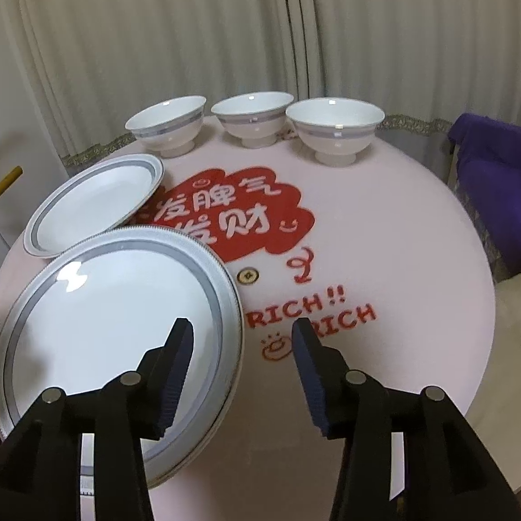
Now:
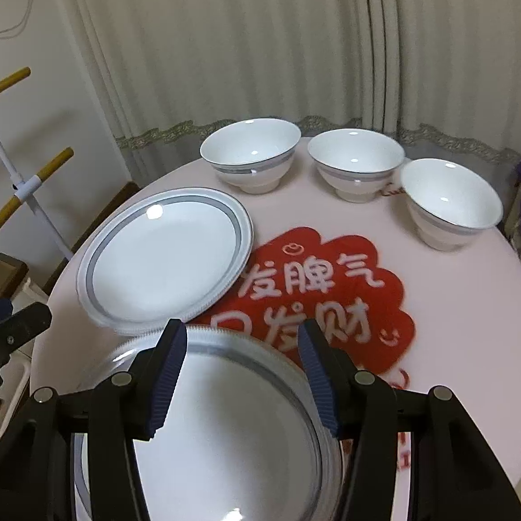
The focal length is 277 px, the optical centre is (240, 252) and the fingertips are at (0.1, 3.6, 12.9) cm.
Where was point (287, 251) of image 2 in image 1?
[196, 186]
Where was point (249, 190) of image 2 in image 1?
[167, 154]
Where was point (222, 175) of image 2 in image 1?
[143, 144]
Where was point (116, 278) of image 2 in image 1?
[55, 234]
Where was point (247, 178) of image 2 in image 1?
[163, 141]
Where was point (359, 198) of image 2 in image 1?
[261, 142]
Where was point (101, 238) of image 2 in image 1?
[43, 208]
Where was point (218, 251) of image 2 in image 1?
[136, 192]
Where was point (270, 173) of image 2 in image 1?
[182, 134]
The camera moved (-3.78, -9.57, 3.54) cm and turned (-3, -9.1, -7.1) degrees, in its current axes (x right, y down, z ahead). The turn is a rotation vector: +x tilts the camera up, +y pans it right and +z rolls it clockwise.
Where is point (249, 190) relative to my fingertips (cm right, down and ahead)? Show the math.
In image 1: (167, 154)
Lens distortion: too large to triangulate
Depth by eye ~ 34.8 cm
Right of the camera = (x - centre x) * depth / focal length = (249 - 240) * 34.8 / 277 = 1.1 cm
Down from the camera = (y - centre y) * depth / focal length = (190 - 252) * 34.8 / 277 = -7.8 cm
Offset = (right, down, depth) - fingertips = (1.1, -7.8, 34.8) - (0.1, 3.6, 12.9) = (1.0, -11.4, 21.9) cm
Between the fingers? no
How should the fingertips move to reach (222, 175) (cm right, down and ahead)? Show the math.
In image 1: (143, 144)
Lens distortion: too large to triangulate
Depth by eye ~ 32.2 cm
Right of the camera ~ -2.1 cm
Down from the camera ~ -9.2 cm
Offset = (right, down, depth) - fingertips = (-2.1, -9.2, 32.2) - (0.1, 3.6, 12.9) = (-2.2, -12.8, 19.3) cm
Between the fingers? no
